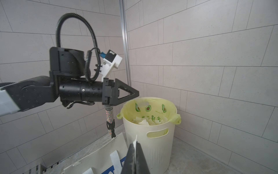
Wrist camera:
What's the z-distance of the spot at pixel [46, 12] from the camera?
about 19.8 in

From this vantage point, how far off is the receipt scrap at [134, 143]?
about 3.6 in

Of the spot at pixel [173, 124] and the spot at pixel [59, 105], which is a longer way from the camera?
the spot at pixel [59, 105]

The spot at pixel [189, 79]: more than 9 in from the lens or not? (yes/no)
yes

Where along the depth axis is the spot at pixel [182, 80], counting from the camera?
about 21.9 in

i need the depth for the spot at pixel [55, 164]
about 24.5 in

